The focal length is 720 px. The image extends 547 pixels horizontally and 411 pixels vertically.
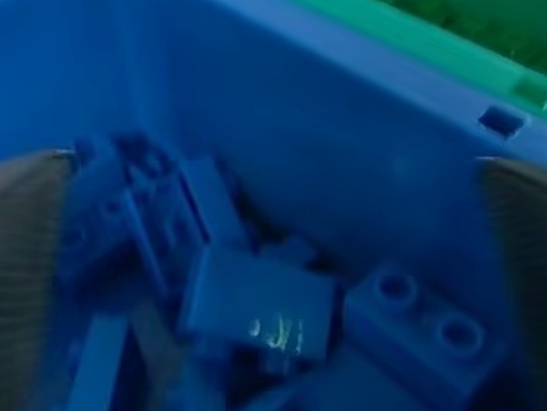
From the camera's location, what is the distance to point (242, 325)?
0.167 meters

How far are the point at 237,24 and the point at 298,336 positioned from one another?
0.244 ft

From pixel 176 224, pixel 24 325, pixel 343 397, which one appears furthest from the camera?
pixel 176 224

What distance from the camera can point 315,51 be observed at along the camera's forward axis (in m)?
0.151

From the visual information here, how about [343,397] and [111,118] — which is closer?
[343,397]

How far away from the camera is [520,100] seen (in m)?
0.137

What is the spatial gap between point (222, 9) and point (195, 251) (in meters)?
0.066

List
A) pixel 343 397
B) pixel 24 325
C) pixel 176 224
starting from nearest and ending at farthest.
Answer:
pixel 24 325 → pixel 343 397 → pixel 176 224

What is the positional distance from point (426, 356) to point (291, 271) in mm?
38

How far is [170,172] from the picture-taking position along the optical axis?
21.5cm

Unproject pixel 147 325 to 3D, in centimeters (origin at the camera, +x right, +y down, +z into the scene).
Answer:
(-3.4, 3.2, 19.1)

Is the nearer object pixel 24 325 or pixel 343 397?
pixel 24 325

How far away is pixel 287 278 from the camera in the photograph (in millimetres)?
175

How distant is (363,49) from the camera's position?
0.492ft

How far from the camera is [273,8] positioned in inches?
6.38

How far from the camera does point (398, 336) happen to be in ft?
0.519

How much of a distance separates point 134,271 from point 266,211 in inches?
1.63

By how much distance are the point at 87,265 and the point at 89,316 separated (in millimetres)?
14

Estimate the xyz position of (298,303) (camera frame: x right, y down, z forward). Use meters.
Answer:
(0.006, 0.023, 0.171)

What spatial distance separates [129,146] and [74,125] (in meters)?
0.020

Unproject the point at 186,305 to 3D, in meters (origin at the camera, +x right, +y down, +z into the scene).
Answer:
(-0.021, 0.024, 0.172)

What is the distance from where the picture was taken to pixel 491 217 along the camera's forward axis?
10.5 cm
